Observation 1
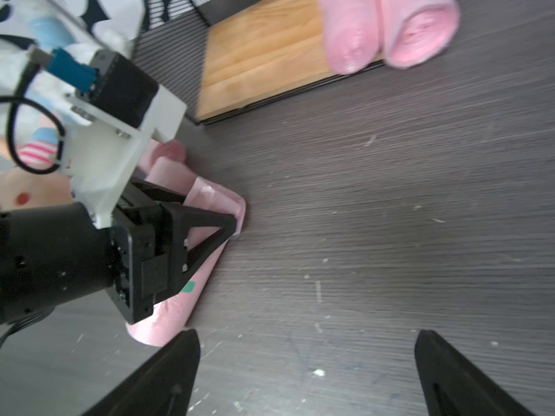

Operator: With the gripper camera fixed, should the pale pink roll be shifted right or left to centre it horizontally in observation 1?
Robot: Left.
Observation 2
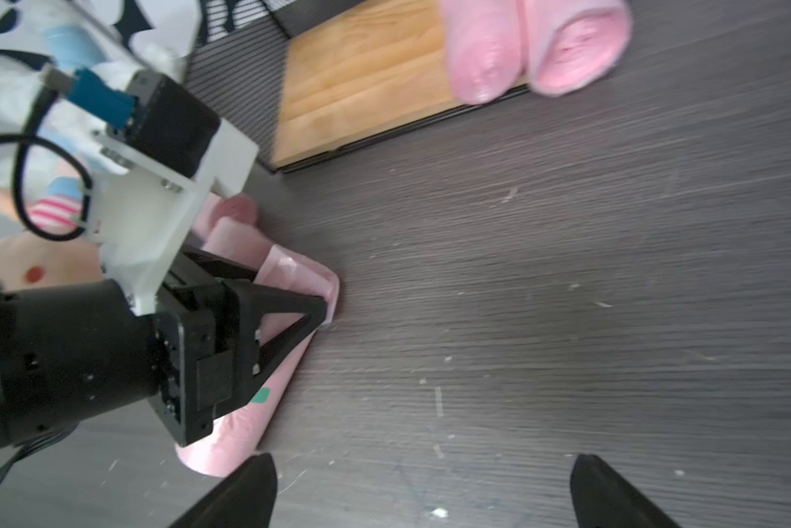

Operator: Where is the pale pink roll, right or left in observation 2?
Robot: Right.
